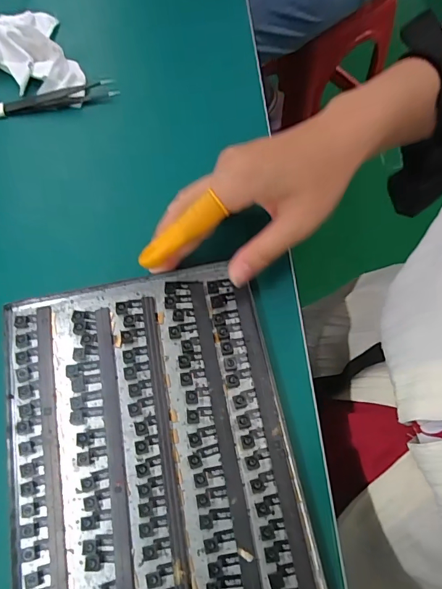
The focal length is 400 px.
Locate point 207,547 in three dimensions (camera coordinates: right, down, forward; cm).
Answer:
(-0.8, 15.1, 21.3)

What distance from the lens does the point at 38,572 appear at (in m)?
0.21

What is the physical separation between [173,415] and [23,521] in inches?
4.45

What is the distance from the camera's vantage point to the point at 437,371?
191 millimetres

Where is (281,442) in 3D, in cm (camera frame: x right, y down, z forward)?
(3.9, 9.7, 24.5)

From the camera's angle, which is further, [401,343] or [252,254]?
[252,254]

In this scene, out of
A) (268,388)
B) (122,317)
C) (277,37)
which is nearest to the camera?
(268,388)

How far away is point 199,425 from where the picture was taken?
0.25 m

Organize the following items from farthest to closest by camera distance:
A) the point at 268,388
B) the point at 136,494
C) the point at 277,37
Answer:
the point at 277,37
the point at 268,388
the point at 136,494

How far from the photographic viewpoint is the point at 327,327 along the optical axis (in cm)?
37.3

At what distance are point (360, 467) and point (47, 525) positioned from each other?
8.57 inches

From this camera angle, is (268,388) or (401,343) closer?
(401,343)

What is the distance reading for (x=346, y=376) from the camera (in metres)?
0.32

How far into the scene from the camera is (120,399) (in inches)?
10.26

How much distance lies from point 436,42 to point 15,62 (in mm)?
343

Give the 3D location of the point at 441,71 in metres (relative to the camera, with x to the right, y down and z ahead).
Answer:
(0.140, -0.137, 0.291)

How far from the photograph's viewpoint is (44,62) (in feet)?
1.30

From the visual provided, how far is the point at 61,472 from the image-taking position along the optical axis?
23.7 cm

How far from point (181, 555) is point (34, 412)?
0.444ft

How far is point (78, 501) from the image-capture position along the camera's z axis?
0.23 metres

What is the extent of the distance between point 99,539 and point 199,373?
12.3cm

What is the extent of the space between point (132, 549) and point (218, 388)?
11.4 cm

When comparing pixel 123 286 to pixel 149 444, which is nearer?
pixel 149 444
